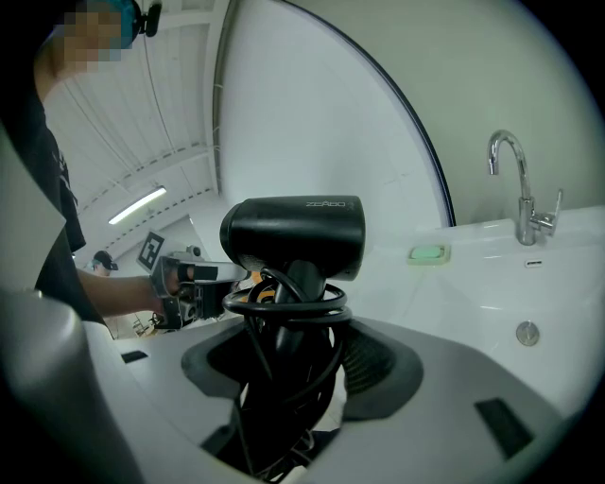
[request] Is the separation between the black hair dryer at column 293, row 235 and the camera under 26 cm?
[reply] yep
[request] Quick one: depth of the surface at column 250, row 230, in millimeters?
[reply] roughly 111 mm
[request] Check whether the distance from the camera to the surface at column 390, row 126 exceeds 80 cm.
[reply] nope
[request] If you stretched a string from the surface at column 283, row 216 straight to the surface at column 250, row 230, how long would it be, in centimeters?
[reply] roughly 3 cm
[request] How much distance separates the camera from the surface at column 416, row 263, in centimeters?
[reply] roughly 35 cm
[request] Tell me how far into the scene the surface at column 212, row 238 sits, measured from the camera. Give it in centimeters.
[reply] roughly 317 cm
